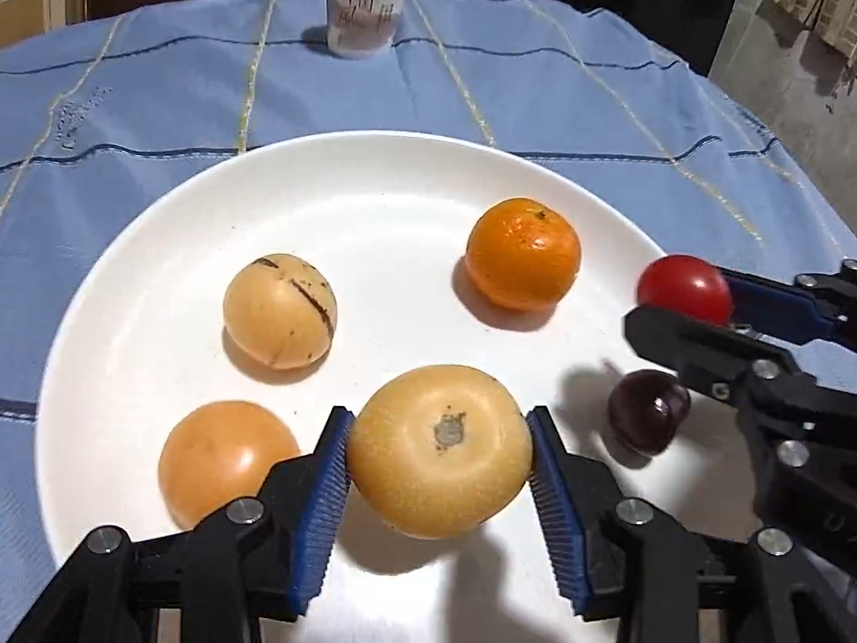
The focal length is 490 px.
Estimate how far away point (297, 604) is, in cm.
6.2
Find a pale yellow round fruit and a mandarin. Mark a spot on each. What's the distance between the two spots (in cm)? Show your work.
Pale yellow round fruit: pixel (442, 460), depth ~ 9.9 cm
Mandarin: pixel (522, 253), depth ~ 18.0 cm
Offset in the image plane ~ 6.0 cm
Depth offset = 18.0 - 9.9 = 8.1 cm
Distance = sqrt(offset in the image plane**2 + depth offset**2) = sqrt(6.0**2 + 8.1**2) = 10.1 cm
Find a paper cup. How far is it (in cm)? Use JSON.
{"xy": [367, 1], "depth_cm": 30.7}
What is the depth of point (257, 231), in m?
0.193
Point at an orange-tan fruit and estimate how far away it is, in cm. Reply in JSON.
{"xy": [224, 462], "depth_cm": 11.6}
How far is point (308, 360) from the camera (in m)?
0.159
